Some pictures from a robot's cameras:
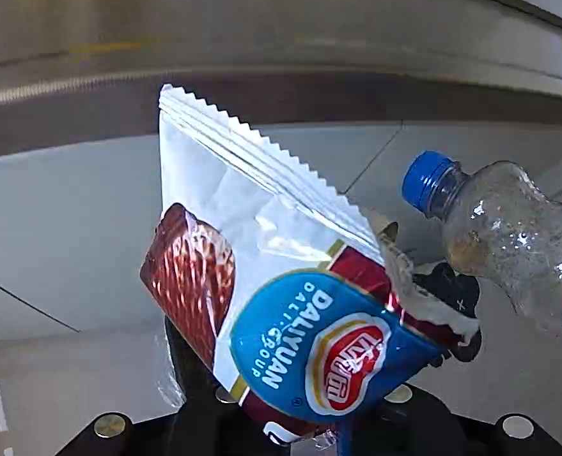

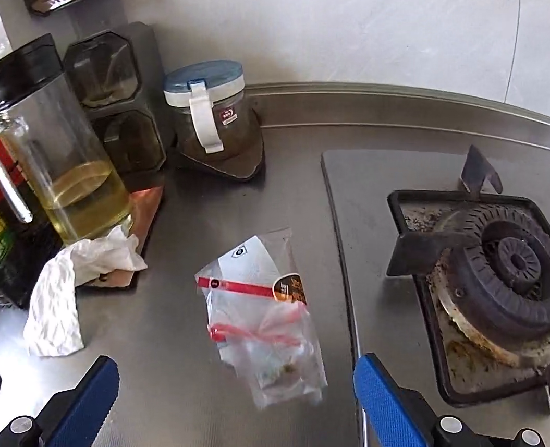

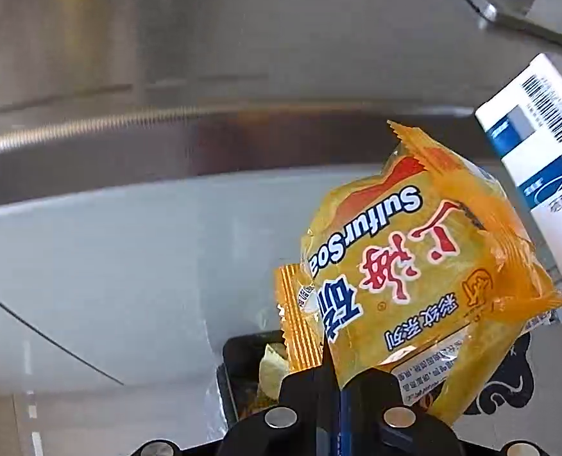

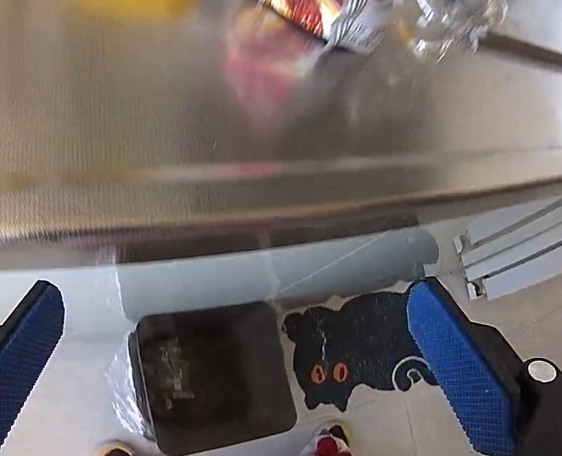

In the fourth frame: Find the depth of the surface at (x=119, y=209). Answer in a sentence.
From the lens, the surface at (x=119, y=209) is about 12.3 centimetres away.
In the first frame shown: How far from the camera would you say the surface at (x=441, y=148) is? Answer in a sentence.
The camera is separated from the surface at (x=441, y=148) by 32.0 centimetres.
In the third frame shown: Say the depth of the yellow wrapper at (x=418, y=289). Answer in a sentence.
The depth of the yellow wrapper at (x=418, y=289) is 9.2 centimetres.
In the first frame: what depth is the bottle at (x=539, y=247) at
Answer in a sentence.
The bottle at (x=539, y=247) is at a depth of 12.7 centimetres.
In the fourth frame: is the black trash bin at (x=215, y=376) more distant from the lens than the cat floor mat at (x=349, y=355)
no
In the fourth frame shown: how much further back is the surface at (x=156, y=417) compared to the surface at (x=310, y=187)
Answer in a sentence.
Behind the surface at (x=310, y=187), at a greater camera distance, sits the surface at (x=156, y=417), by 33.6 centimetres.
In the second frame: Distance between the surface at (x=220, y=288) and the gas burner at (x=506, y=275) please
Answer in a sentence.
The real-world distance between the surface at (x=220, y=288) and the gas burner at (x=506, y=275) is approximately 20.9 centimetres.
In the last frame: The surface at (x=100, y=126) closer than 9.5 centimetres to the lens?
no
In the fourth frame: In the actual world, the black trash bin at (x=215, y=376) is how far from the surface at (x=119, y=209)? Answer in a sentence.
The 3D distance between the black trash bin at (x=215, y=376) and the surface at (x=119, y=209) comes to 46.5 centimetres.
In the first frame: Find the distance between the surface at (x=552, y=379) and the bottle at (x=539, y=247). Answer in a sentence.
The distance separating the surface at (x=552, y=379) and the bottle at (x=539, y=247) is roughly 136.2 centimetres.
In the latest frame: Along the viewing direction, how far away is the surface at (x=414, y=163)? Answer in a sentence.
Along the camera's viewing axis, the surface at (x=414, y=163) is 17.4 centimetres out.
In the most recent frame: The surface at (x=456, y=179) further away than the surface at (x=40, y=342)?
yes
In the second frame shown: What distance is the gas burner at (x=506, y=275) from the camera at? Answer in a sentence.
The depth of the gas burner at (x=506, y=275) is 19.4 centimetres.
